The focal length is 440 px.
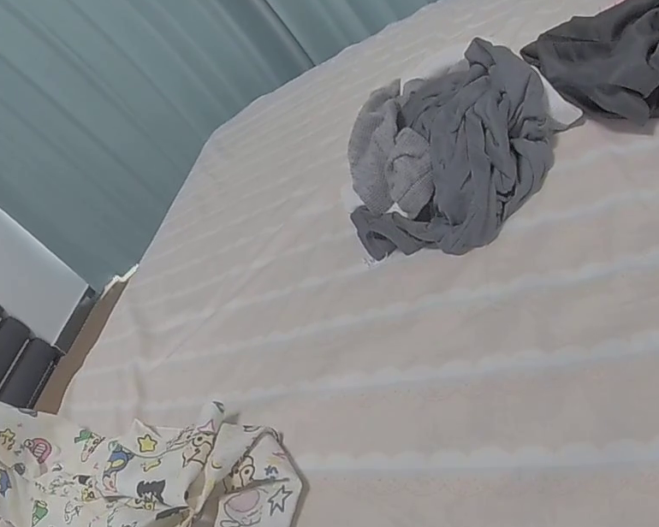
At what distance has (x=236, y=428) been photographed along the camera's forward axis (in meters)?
0.388

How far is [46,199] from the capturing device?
1.982 metres

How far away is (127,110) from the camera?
5.599 feet

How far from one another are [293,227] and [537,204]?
0.331 m

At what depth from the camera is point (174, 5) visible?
4.694 feet

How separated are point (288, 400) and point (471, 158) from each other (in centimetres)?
28.8

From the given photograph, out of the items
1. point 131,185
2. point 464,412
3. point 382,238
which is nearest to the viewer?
point 464,412

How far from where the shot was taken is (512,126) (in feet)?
1.558

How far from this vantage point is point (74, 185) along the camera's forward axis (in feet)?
6.364

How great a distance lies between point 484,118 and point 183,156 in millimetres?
1620

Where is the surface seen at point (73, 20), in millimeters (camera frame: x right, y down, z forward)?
(-849, -972, 1441)

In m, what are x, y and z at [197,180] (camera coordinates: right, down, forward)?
(-0.335, -0.228, 1.170)

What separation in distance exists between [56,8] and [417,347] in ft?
5.819

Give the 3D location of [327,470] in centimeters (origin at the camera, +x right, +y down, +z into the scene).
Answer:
(0.6, 16.1, 33.5)

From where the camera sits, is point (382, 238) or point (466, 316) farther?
point (382, 238)

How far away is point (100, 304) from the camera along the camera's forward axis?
2413 millimetres

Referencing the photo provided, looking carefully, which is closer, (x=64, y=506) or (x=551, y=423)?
(x=551, y=423)

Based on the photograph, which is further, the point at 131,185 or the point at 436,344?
the point at 131,185

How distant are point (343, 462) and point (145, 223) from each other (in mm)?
2037

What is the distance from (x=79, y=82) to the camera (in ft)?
5.281

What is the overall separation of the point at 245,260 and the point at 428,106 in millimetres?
333

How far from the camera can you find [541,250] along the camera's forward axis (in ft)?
1.348

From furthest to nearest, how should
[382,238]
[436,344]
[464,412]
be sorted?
[382,238]
[436,344]
[464,412]
